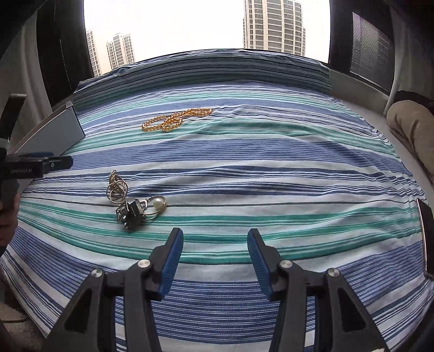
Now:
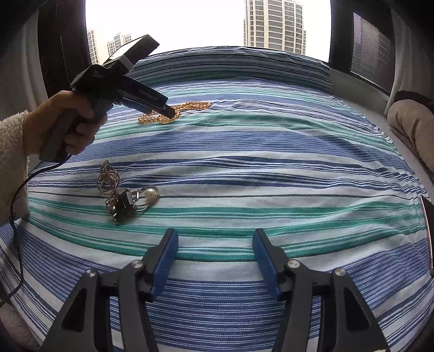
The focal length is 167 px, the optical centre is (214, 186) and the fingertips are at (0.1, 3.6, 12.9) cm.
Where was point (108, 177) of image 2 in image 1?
[116, 186]
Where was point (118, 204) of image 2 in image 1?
[129, 213]
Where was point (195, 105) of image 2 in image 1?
[197, 111]
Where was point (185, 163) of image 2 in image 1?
[190, 173]
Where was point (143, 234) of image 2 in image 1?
[153, 240]
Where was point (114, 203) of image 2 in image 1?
[125, 212]
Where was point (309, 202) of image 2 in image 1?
[305, 209]
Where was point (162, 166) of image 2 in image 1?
[168, 176]
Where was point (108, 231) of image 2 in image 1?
[120, 238]
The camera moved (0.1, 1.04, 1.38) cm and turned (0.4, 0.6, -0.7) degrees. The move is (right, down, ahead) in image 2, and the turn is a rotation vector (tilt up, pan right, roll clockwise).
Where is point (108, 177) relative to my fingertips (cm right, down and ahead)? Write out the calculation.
Same point in image 1: (116, 186)
Lens distortion: too large to triangulate
Depth by eye ≈ 17.0 cm
Right of the camera ≈ -12.8 cm
Down from the camera ≈ -1.2 cm
Offset = (right, down, depth) - fingertips = (-12.8, -1.2, 17.0) - (0.1, 3.6, 12.9) = (-12.9, -4.8, 4.1) cm
If I closed now, would that point be between the fingertips? no
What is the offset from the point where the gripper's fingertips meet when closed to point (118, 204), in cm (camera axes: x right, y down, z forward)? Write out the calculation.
Same point in image 1: (129, 213)
Lens distortion: too large to triangulate
Depth by eye ≈ 13.4 cm
Right of the camera ≈ -8.8 cm
Down from the camera ≈ 1.6 cm
Offset = (right, down, depth) - fingertips = (-8.8, 1.6, 13.4) - (0.1, 3.6, 12.9) = (-8.9, -2.0, 0.5) cm
If I closed now, would that point be between the fingertips? no
